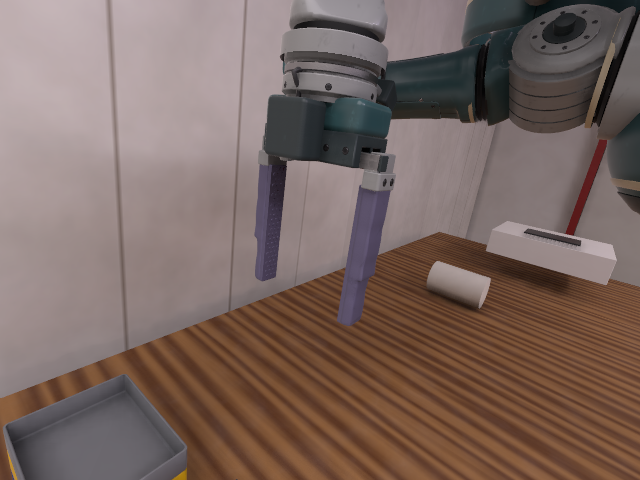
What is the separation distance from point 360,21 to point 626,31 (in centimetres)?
22.5

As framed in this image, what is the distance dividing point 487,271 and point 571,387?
30.54 inches

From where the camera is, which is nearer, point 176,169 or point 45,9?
point 45,9

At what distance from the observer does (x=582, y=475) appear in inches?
21.90

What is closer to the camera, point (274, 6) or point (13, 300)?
point (13, 300)

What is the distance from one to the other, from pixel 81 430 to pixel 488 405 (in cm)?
71.6

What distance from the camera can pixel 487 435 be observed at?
0.61m

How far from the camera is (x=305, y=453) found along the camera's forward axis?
0.53 meters

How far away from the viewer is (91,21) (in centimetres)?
58.4

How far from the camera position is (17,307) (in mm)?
619

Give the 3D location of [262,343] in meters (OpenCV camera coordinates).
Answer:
(-0.137, 0.246, 0.787)

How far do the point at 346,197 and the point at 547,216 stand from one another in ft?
7.27

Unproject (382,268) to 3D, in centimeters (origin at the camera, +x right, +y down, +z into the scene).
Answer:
(25.9, 11.8, 137.0)

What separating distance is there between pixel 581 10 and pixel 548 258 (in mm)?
1269

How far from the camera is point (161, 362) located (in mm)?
683

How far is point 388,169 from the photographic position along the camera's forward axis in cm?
20.7

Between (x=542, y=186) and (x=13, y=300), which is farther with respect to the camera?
(x=542, y=186)

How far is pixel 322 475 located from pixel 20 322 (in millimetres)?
619

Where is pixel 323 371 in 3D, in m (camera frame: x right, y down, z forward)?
(0.008, 0.286, 0.720)

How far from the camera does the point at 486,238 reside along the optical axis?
303.8 centimetres

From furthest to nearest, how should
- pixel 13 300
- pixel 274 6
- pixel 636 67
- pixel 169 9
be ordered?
1. pixel 274 6
2. pixel 169 9
3. pixel 13 300
4. pixel 636 67

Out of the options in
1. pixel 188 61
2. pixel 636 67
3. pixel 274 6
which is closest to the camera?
pixel 636 67

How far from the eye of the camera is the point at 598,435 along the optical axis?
0.65 meters
